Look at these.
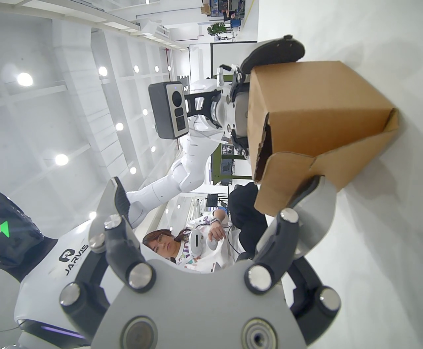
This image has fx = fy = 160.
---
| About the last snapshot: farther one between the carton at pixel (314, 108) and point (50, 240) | point (50, 240) |
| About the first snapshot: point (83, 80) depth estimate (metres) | 3.7 |
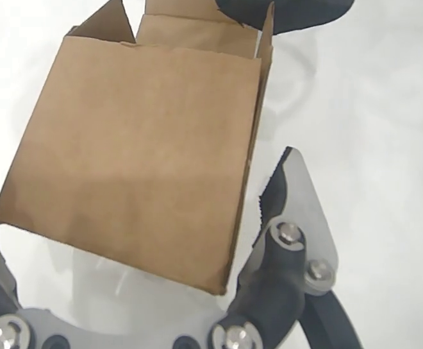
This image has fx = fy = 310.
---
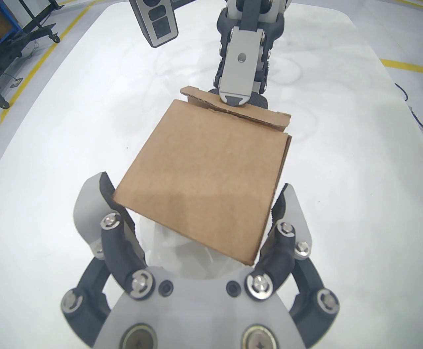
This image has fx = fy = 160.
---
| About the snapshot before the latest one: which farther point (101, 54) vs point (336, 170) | point (336, 170) |
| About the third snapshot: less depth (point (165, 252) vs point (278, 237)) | point (278, 237) |
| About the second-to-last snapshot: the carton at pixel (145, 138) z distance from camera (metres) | 0.1 |
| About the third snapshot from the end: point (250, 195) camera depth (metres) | 0.7 |
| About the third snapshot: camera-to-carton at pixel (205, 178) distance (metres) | 0.1 |
